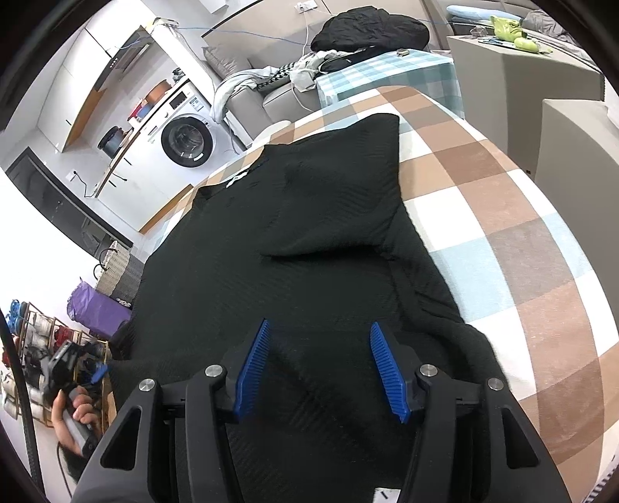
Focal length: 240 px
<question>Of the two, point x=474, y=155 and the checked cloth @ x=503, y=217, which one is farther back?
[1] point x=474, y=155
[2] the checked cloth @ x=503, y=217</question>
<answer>1</answer>
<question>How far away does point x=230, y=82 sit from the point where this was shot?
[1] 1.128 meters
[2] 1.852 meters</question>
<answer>1</answer>
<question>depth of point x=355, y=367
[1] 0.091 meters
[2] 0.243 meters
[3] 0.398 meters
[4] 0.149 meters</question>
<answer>4</answer>
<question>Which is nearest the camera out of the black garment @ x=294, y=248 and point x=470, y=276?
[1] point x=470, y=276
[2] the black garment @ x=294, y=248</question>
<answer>1</answer>
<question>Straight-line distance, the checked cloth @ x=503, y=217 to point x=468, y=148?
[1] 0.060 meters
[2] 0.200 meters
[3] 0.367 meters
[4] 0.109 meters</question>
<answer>4</answer>
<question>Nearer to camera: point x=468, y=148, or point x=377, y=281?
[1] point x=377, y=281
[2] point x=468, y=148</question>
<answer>1</answer>
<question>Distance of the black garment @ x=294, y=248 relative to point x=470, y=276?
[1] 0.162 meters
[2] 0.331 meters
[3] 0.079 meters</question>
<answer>1</answer>
